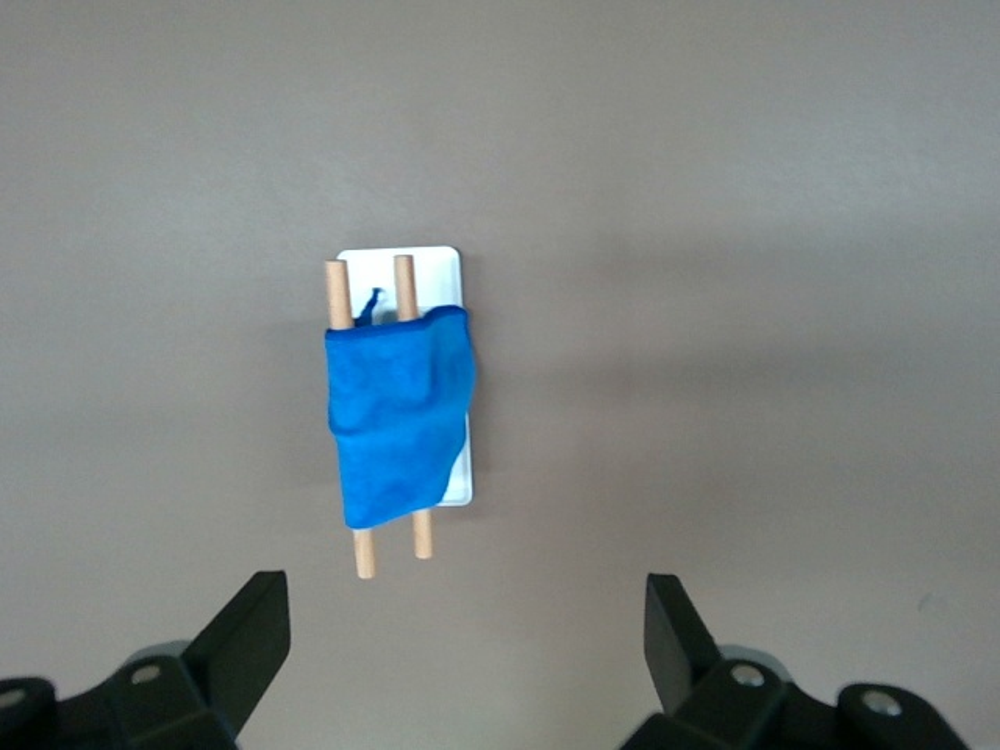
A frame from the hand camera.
- distance camera to the fabric at x=400, y=378 (millimeters): 437
- width of the fabric at x=400, y=378 (millimeters): 111
